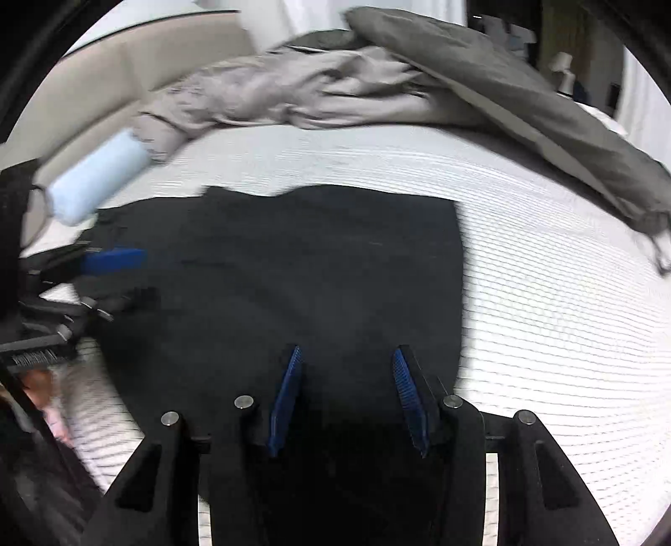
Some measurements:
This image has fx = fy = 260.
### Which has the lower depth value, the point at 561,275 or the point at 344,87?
The point at 561,275

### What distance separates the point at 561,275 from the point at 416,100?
436 mm

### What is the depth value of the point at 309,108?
459 mm

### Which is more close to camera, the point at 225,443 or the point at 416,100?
The point at 225,443

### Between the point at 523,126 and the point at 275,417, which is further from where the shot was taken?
The point at 523,126

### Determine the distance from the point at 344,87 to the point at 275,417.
571 mm

